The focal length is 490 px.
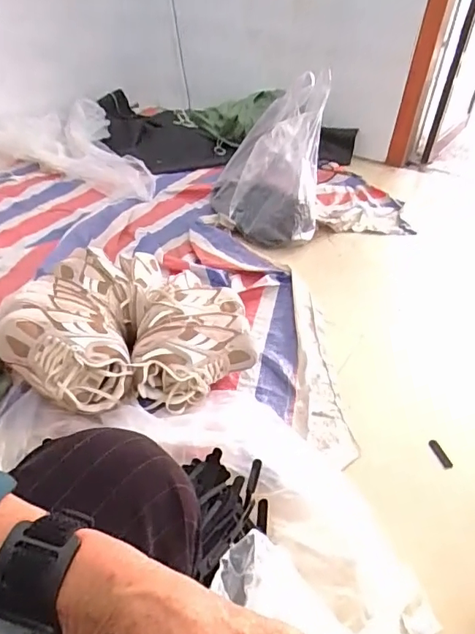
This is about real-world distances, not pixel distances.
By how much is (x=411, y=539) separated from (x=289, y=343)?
0.490 meters

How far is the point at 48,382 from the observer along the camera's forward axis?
865mm

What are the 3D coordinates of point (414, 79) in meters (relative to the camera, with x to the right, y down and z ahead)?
(0.768, -1.028, 2.145)

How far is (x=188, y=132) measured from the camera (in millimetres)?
2453

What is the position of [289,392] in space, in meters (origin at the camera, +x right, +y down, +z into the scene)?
(0.109, 0.156, 1.032)

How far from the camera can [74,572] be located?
0.227 metres

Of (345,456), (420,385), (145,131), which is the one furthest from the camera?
(145,131)

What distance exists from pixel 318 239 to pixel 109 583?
4.844ft

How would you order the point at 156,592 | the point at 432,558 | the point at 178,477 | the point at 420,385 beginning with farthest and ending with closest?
1. the point at 420,385
2. the point at 432,558
3. the point at 178,477
4. the point at 156,592

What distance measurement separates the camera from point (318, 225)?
5.442 ft

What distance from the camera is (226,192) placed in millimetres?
1694

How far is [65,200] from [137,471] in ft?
5.657

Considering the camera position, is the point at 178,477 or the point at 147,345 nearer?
the point at 178,477

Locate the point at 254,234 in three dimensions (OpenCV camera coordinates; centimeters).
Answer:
(5.3, -25.4, 153.1)

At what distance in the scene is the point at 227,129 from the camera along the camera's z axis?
2.261 meters

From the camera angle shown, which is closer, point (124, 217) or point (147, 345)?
point (147, 345)

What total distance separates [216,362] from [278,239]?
2.274ft

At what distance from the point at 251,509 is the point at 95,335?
0.403 m

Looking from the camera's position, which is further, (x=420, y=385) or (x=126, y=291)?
(x=420, y=385)

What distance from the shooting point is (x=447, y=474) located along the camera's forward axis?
2.999 ft

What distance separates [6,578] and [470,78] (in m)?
2.597

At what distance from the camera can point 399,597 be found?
0.710 m

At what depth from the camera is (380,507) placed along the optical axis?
2.921 feet
